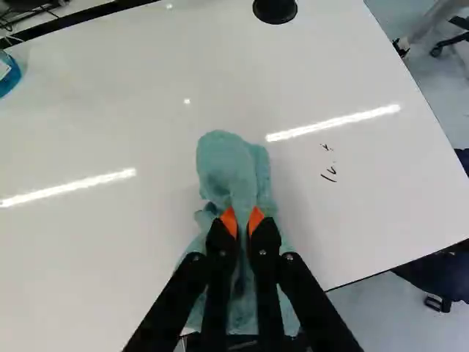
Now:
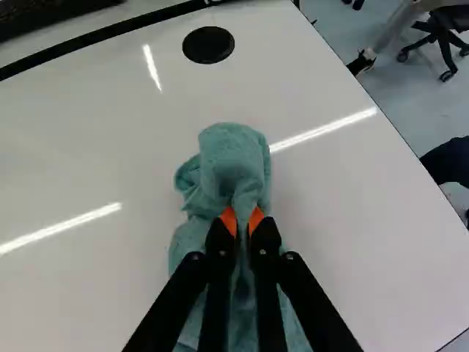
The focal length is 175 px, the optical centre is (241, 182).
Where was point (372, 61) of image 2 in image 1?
[405, 51]
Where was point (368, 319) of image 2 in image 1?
[384, 222]
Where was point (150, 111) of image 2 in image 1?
[226, 57]
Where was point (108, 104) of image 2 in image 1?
[191, 48]
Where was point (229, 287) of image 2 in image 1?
on the gripper
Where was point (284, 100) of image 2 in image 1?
[337, 60]
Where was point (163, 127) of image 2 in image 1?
[237, 71]
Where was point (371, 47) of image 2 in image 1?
[407, 36]
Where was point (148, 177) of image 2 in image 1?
[225, 107]
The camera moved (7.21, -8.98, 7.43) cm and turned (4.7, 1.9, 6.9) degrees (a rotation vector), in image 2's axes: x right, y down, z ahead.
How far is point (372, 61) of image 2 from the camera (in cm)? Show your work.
Same point in image 1: (405, 51)
Lens distortion: too large to triangulate
Depth: about 117.7 cm
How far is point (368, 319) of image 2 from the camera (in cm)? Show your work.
Same point in image 1: (384, 222)
Lens distortion: small
Corrected for the turn = (384, 222) rotated by (-4.7, -1.9, -6.9) degrees = (382, 219)
Parallax in y = 219 - 319 = -100 px
Pixels from centre = 219 - 182 = 37 px
Depth = (focal length * move down - pixels from centre * move ahead) / parallax = (175 * (-8.98) - 37 * 7.43) / (-100) = (-1571.5 - 274.91) / (-100) = -1846.41 / (-100) = 18.5 cm
